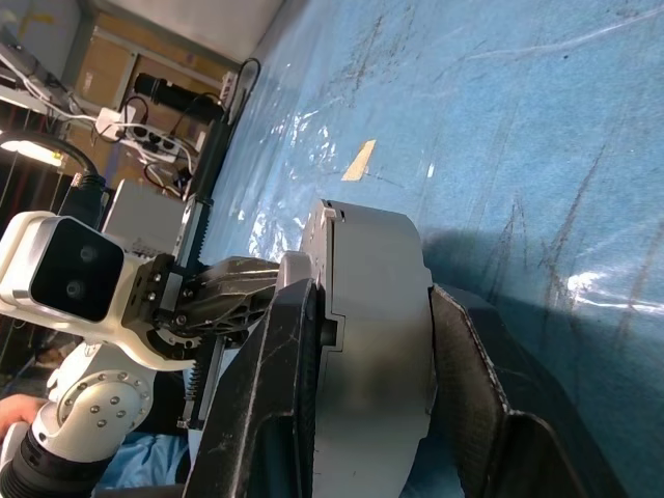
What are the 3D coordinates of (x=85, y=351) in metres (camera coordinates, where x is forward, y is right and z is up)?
(0.262, -0.157, -0.065)

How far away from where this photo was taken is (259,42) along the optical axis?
99.8cm

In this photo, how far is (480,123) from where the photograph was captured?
0.15m

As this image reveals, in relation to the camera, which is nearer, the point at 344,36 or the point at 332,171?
the point at 332,171

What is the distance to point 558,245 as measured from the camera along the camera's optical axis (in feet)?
0.34

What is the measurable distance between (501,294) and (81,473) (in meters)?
0.30

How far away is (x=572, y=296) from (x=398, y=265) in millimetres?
42

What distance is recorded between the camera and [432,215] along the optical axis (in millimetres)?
159

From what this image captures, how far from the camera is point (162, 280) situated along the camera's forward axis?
0.655ft

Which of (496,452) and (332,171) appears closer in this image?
(496,452)

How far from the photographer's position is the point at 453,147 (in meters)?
0.16

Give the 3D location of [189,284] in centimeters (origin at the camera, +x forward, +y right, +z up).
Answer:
(20.2, -6.9, -1.7)

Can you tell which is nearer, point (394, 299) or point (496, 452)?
point (496, 452)

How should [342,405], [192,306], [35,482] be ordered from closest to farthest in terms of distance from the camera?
[342,405]
[192,306]
[35,482]

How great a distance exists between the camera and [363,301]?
9.1 centimetres

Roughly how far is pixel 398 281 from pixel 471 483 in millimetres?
42

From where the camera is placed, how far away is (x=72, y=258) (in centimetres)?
17.5

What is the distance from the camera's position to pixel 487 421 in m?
0.06

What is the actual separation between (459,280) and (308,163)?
21.5cm

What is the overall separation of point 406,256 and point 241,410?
56mm

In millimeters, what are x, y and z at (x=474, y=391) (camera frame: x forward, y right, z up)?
(69, 25, -24)

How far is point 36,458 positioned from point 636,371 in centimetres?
32.6

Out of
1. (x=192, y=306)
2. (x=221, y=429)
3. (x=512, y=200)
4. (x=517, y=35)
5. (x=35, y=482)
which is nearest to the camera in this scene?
(x=221, y=429)
